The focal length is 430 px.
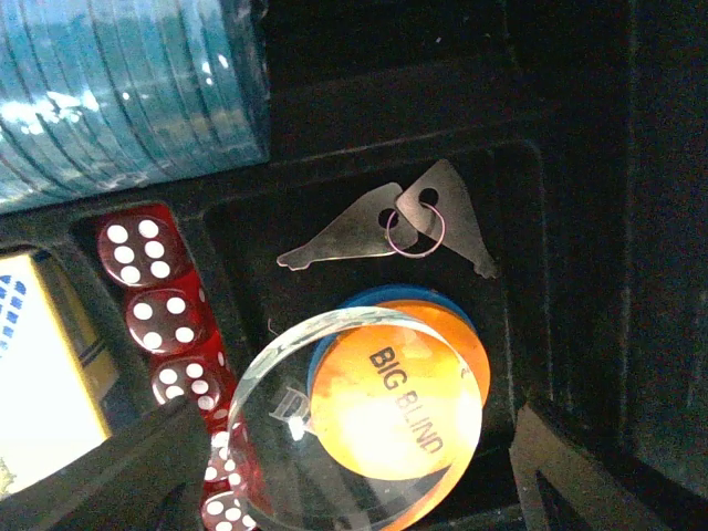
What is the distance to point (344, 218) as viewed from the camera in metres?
0.104

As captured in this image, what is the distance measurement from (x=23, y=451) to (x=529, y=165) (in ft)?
0.403

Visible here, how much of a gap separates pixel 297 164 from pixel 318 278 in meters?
0.034

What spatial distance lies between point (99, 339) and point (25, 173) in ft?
0.134

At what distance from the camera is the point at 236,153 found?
0.230ft

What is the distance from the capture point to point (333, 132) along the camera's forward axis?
8.7 cm

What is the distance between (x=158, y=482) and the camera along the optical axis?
0.074m

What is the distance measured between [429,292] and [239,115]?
6.5 cm

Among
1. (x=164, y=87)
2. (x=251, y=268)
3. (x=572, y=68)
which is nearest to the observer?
(x=164, y=87)

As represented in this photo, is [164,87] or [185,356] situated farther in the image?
[185,356]

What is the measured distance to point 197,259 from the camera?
0.089m

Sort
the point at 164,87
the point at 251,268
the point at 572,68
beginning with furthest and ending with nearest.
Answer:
the point at 251,268
the point at 572,68
the point at 164,87

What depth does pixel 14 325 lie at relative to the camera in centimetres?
8.3

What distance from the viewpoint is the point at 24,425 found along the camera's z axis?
0.291ft

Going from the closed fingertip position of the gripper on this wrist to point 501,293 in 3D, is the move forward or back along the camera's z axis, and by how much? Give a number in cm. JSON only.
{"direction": "forward", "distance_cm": 2.0}

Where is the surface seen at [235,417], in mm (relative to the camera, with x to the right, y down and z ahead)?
(-26, 33, 92)

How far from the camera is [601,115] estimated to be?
76mm

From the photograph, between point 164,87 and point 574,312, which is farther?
point 574,312

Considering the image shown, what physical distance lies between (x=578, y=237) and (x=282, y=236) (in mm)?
65

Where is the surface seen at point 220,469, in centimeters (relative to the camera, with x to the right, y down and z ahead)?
(-3.2, 5.0, 10.4)

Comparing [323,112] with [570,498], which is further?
[323,112]

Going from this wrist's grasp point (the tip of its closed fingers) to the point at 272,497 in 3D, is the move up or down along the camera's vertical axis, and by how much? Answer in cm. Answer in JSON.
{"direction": "down", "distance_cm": 2.1}

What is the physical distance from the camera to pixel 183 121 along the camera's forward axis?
62 millimetres

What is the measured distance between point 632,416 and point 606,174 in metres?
0.054

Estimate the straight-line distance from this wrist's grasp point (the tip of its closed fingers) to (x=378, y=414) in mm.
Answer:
13

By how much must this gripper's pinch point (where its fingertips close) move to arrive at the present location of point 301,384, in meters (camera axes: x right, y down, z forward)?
(-0.013, -0.007, 0.003)

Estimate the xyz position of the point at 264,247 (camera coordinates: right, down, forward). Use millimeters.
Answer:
(-21, -4, 104)
